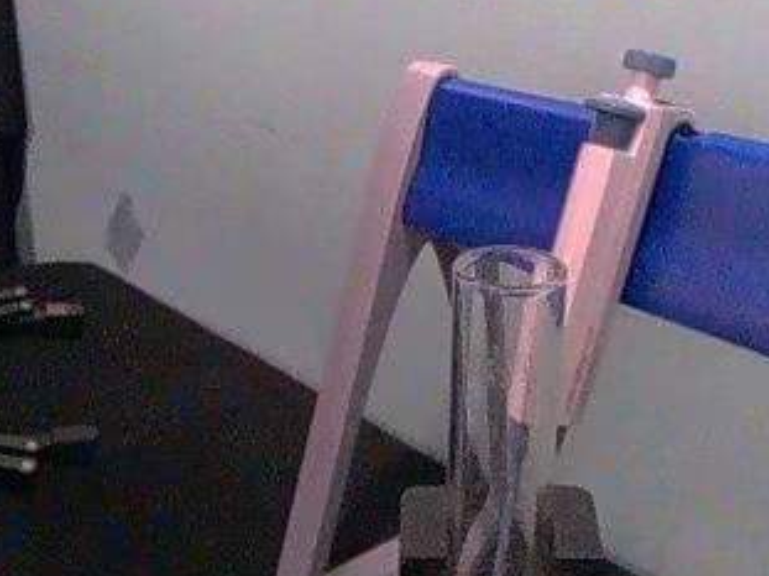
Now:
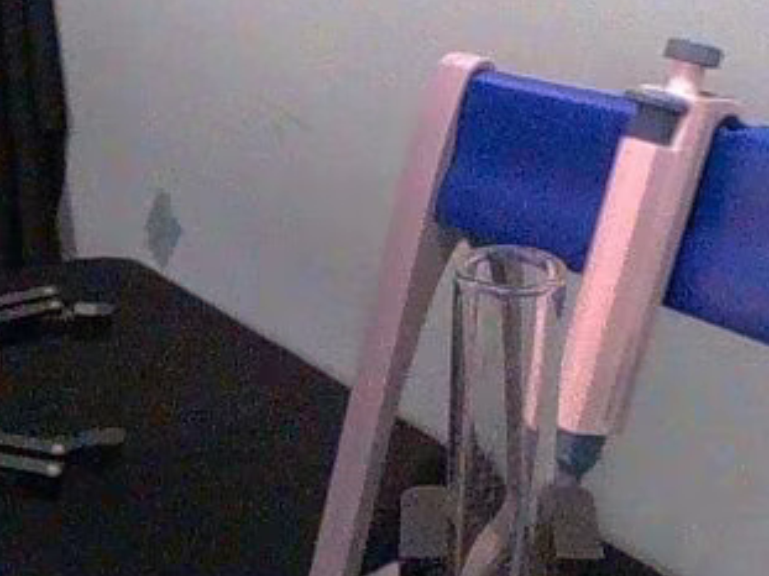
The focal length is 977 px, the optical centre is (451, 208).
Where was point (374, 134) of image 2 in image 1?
[339, 139]
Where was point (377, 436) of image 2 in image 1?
[344, 434]
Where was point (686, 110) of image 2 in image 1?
[642, 117]
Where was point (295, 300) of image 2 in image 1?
[260, 302]
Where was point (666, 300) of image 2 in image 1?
[623, 298]
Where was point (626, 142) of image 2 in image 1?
[586, 148]
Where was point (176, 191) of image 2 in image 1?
[138, 195]
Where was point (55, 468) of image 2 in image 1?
[29, 464]
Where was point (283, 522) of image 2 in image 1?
[252, 519]
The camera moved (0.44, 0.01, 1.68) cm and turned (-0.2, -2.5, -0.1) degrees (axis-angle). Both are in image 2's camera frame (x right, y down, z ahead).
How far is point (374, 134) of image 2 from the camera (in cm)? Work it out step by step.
In image 1: (339, 139)
Lens distortion: small
Corrected for the turn = (339, 139) rotated by (0.2, 2.5, 0.1) degrees = (382, 136)
Parallax in x = 382 - 374 = 8 px, too small to triangulate
Estimated depth: about 64.7 cm
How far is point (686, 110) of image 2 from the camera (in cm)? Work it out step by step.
In image 1: (642, 117)
Lens distortion: small
Corrected for the turn = (642, 117) rotated by (0.2, 2.5, 0.1) degrees = (687, 113)
Parallax in y = 113 - 110 = 3 px, too small to triangulate
Estimated depth: about 31.2 cm
